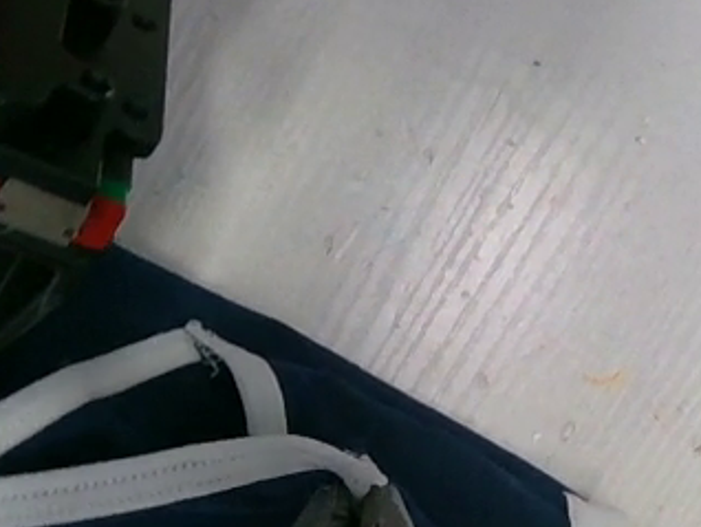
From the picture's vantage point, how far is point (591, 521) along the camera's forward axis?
0.203 m

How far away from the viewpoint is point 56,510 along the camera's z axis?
0.157 meters

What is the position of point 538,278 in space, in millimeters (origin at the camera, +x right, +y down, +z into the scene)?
(44, 4, 199)

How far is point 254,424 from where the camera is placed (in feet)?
0.583

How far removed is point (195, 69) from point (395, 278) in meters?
0.061

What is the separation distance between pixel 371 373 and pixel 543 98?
0.242 ft

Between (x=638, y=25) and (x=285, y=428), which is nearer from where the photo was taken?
(x=285, y=428)

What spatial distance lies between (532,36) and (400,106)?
3.4cm

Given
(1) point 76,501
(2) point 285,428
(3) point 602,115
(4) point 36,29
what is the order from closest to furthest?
1. (4) point 36,29
2. (1) point 76,501
3. (2) point 285,428
4. (3) point 602,115

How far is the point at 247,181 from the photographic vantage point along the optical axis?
18.8 centimetres

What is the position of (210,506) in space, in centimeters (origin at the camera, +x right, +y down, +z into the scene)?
(-2.8, 4.9, 17.3)

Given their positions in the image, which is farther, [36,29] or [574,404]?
[574,404]

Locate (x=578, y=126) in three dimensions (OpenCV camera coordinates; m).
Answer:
(0.053, -0.031, 0.199)

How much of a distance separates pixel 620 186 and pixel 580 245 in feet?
0.055

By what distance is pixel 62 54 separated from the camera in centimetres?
9.6

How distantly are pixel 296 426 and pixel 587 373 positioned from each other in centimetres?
7.2

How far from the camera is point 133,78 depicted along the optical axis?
0.110m

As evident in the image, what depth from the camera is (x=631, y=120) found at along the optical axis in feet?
0.658

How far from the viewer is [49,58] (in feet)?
0.310

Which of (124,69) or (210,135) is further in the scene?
(210,135)

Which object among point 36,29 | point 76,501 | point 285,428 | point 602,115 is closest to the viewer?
point 36,29

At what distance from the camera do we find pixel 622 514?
0.672ft

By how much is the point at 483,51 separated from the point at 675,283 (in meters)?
0.072
